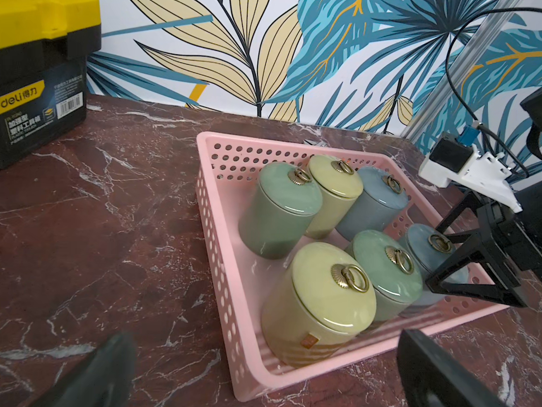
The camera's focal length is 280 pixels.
For this frame, decide whether the end effector is aligned with the yellow-green canister seen at 319,308 to within 1.6 in. No.
Does the blue-grey tea canister seen at 424,242 lie left or right of the jaws? Right.
is the blue canister seen at 383,201 more right than the gripper fingers Yes.
Approach-axis distance from fingertips to the blue canister seen at 383,201, please. 10.2 in.
